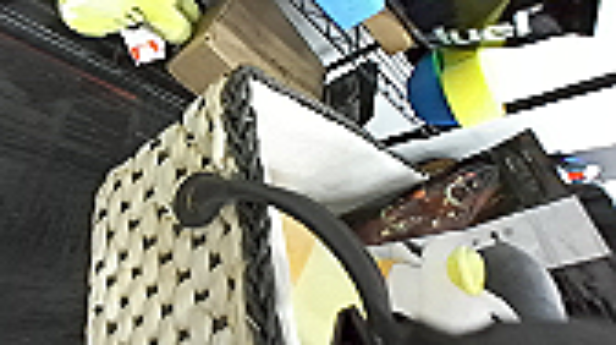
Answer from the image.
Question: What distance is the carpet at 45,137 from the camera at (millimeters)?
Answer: around 688 millimeters

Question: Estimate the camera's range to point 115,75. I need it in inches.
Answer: around 32.5 inches

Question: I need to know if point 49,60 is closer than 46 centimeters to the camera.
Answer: no

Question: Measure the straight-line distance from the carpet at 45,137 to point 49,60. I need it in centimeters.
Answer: around 17.9 centimeters

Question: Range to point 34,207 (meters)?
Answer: around 0.620 meters

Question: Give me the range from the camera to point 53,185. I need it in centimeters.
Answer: around 66.6 centimeters

